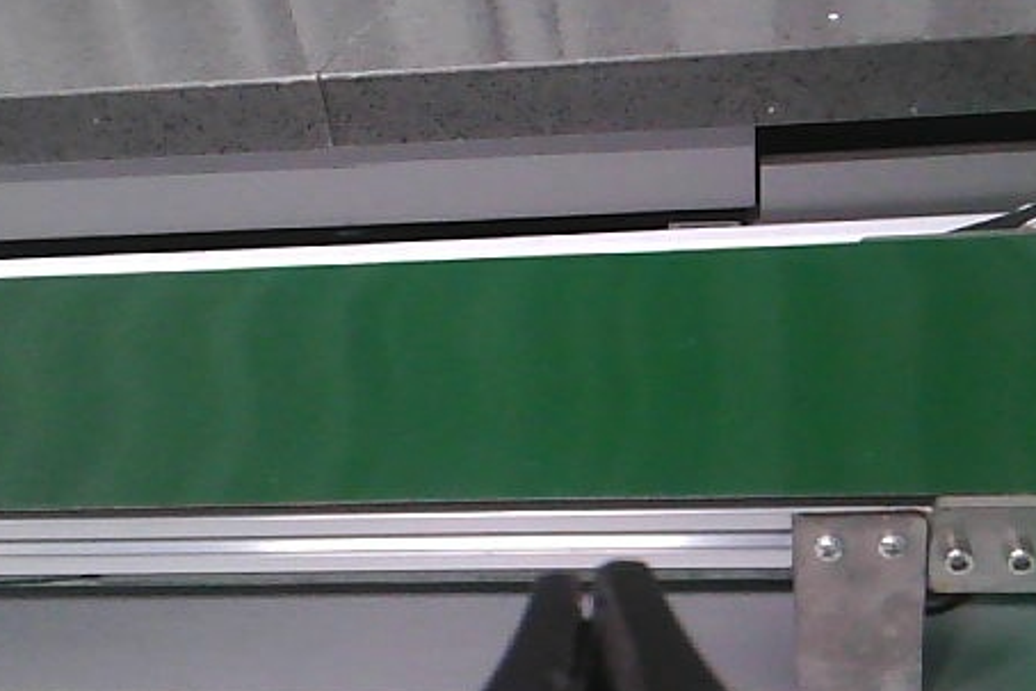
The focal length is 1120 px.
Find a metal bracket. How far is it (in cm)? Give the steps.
Position in the image: (859, 562)
Edges: (797, 608), (923, 608)
Size in pixels = 923 - 797 = 126 px
Real size ≈ 3.3 cm
Distance = focal length · real size / size in pixels = 1120 · 3.3 / 126 = 29.3 cm
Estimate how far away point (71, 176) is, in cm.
63.5
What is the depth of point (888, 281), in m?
0.390
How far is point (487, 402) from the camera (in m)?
0.347
